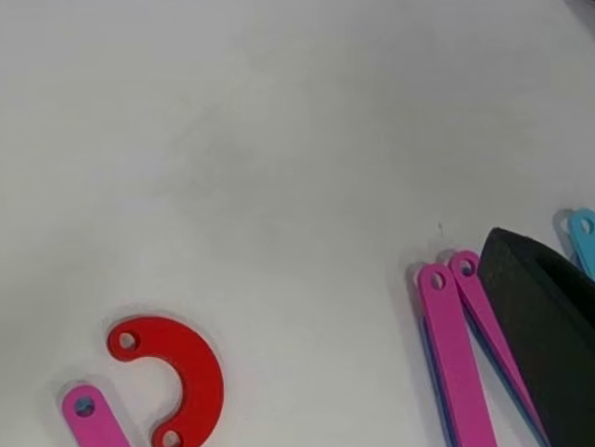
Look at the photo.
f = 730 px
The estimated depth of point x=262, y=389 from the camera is 0.357 meters.
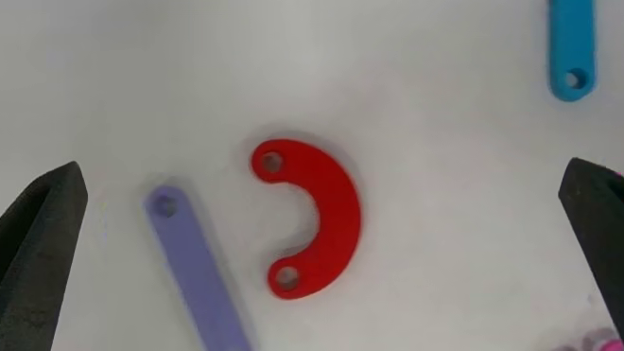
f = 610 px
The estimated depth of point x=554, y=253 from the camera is 0.276 meters.
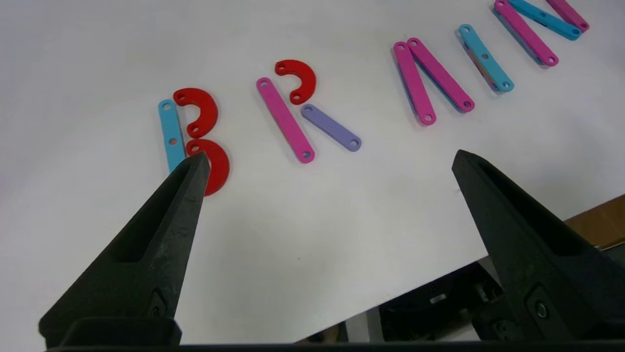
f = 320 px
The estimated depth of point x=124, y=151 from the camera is 0.370 meters.
